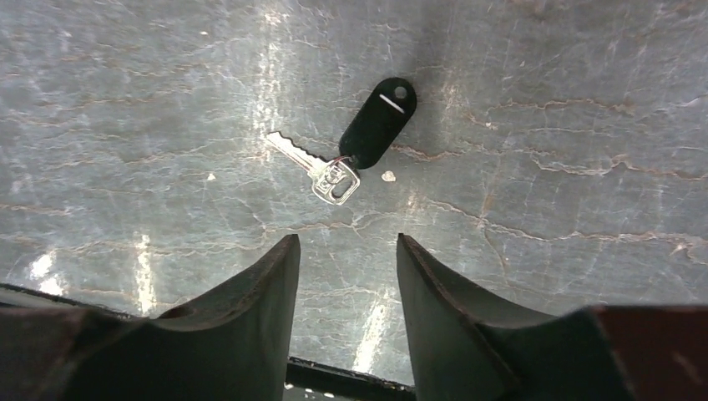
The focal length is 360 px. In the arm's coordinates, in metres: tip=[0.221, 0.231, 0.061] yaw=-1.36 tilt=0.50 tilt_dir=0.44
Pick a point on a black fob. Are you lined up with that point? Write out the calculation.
Black fob: at (384, 114)
Where the gripper would land: (359, 197)
Offset right in the picture ≈ 0.013 m
Offset up in the picture ≈ 0.044 m
Picture right, in the arm's axes = (cos(yaw), sin(yaw)) = (cos(-1.36), sin(-1.36)) = (0.209, -0.978)
Picture up, in the arm's axes = (-sin(yaw), cos(yaw)) = (0.978, 0.209)
Move = offset right × picture right + offset up × picture up = 0.013 × (0.209, -0.978) + 0.044 × (0.978, 0.209) = (0.046, -0.004) m
Target = tip + move = (0.221, 0.231) + (0.046, -0.004) = (0.267, 0.227) m
Length of the move = √(0.046² + (-0.004)²) = 0.046 m
Lined up (within 0.02 m)? 0.046 ≥ 0.02, so no
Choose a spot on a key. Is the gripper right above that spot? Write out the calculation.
Key: at (331, 173)
Where the gripper would land: (359, 197)
Offset right in the picture ≈ -0.016 m
Offset up in the picture ≈ 0.014 m
Picture right, in the arm's axes = (cos(yaw), sin(yaw)) = (cos(-1.36), sin(-1.36)) = (0.209, -0.978)
Picture up, in the arm's axes = (-sin(yaw), cos(yaw)) = (0.978, 0.209)
Move = offset right × picture right + offset up × picture up = -0.016 × (0.209, -0.978) + 0.014 × (0.978, 0.209) = (0.010, 0.019) m
Target = tip + move = (0.221, 0.231) + (0.010, 0.019) = (0.231, 0.250) m
Length of the move = √(0.010² + 0.019²) = 0.021 m
Lined up (within 0.02 m)? 0.021 ≥ 0.02, so no
